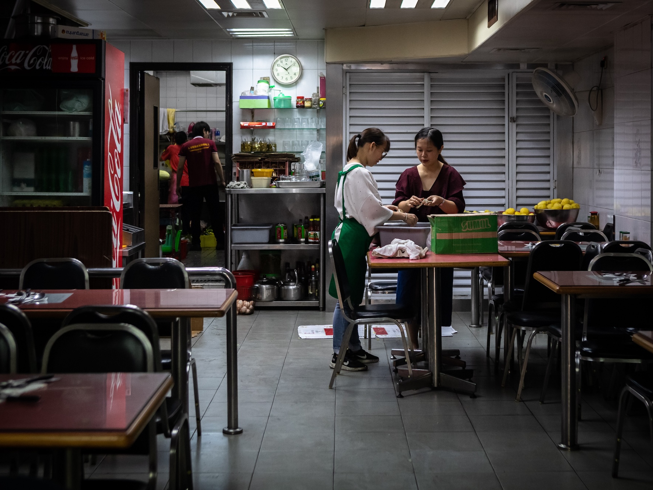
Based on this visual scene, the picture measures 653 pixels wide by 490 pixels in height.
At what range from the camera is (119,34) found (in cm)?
766

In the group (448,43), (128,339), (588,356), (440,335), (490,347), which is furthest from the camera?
(448,43)

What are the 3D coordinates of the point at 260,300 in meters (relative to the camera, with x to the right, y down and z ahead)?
(-0.71, 0.60, 7.44)

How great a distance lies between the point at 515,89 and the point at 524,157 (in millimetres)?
727

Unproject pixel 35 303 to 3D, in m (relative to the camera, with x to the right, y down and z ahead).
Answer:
(-1.34, 0.27, 3.17)

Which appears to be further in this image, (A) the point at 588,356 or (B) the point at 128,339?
(A) the point at 588,356

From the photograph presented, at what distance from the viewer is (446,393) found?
4446 millimetres

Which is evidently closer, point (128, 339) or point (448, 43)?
point (128, 339)

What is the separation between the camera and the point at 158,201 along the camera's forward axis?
28.7ft

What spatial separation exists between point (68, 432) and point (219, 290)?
201 centimetres

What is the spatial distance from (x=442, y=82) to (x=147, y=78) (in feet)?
11.4

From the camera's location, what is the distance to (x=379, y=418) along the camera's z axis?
3.98 metres

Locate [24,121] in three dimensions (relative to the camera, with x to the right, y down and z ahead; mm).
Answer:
(-2376, -971, 5402)

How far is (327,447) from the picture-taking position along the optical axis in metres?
3.52

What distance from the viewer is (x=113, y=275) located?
402 cm

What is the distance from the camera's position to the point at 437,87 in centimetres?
744

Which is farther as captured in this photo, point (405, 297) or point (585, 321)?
point (405, 297)

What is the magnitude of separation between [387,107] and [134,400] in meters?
6.06

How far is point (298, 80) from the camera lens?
7.82 metres

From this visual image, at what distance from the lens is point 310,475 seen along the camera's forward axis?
10.4 feet

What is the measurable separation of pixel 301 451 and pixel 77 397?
1803 mm

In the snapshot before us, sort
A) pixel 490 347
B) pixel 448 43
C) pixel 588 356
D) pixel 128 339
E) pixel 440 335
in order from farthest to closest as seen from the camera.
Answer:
pixel 448 43 > pixel 490 347 > pixel 440 335 > pixel 588 356 > pixel 128 339

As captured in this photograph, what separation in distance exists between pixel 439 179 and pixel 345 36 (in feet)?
8.36
